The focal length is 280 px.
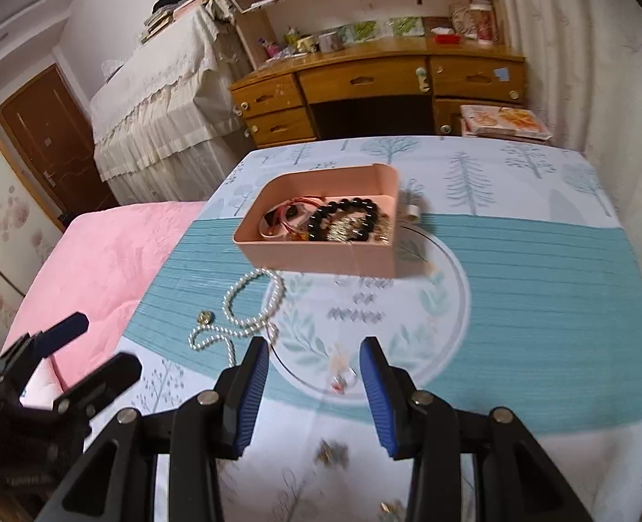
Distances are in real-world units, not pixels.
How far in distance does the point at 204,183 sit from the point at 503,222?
60.01 inches

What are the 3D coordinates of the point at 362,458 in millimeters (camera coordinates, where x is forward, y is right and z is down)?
(168, 32, 145)

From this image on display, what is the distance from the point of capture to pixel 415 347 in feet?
0.703

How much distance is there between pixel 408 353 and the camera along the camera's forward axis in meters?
0.213

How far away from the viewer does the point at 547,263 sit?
21.5cm

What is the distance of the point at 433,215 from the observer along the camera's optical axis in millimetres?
300

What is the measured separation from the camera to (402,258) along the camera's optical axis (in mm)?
276

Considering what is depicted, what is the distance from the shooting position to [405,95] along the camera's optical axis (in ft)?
2.778

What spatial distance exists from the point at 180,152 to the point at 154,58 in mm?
613

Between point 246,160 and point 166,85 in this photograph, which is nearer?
point 246,160

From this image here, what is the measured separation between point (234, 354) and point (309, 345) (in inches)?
3.13

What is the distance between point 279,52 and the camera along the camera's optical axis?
1.148m

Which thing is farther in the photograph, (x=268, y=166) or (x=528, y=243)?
(x=268, y=166)

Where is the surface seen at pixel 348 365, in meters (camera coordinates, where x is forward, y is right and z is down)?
(0.222, 0.023, 0.087)

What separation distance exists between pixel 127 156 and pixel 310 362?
1.947 m

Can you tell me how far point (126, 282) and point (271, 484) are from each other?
690 mm

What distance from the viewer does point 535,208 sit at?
0.858 feet

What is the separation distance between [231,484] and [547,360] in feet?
0.936

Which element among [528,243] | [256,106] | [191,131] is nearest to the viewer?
[528,243]

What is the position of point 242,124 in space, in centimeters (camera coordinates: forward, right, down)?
(125.5, -38.8, -68.8)

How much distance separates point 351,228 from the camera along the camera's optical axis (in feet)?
0.983

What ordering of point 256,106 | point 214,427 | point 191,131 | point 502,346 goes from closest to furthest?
point 214,427, point 502,346, point 256,106, point 191,131

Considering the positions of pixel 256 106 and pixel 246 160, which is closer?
pixel 246 160
